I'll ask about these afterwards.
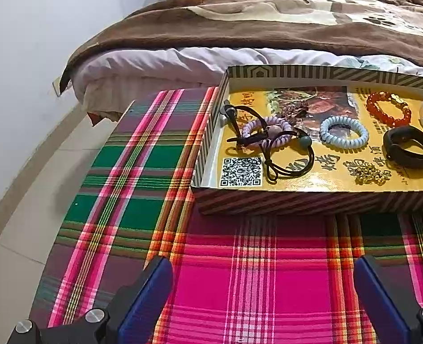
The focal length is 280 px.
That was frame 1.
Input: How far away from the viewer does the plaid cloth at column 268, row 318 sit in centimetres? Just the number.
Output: 16.2
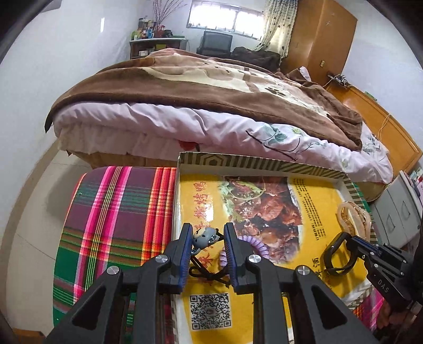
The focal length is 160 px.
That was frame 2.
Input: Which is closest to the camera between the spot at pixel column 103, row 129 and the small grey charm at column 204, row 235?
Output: small grey charm at column 204, row 235
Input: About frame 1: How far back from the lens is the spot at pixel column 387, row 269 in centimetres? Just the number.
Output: 16.6
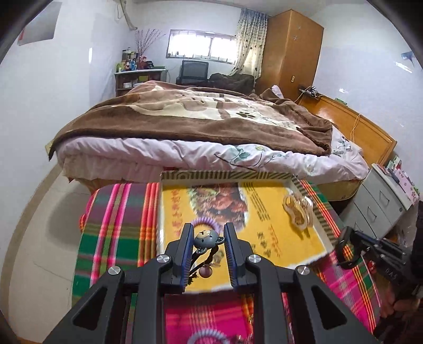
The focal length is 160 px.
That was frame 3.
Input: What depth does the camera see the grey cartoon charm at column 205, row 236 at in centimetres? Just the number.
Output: 12.1
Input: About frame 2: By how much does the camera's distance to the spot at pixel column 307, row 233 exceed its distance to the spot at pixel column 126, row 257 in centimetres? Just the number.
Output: 4.6
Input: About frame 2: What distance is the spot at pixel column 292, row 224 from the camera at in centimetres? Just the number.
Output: 19.2
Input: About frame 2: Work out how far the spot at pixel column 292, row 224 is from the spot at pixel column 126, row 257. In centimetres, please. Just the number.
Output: 20.4
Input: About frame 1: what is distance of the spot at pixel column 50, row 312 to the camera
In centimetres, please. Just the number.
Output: 18.4
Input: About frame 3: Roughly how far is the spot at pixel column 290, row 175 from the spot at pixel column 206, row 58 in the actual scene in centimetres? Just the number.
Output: 266.4
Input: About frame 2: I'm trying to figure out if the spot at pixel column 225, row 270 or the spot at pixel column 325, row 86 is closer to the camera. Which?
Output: spot at pixel column 225, row 270
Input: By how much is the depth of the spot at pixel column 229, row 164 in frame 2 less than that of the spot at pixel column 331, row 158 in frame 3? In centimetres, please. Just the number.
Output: 55.0
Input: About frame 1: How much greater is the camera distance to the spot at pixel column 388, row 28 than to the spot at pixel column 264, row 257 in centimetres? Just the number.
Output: 54.8
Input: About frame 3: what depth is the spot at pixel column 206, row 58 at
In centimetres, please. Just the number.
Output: 207.9
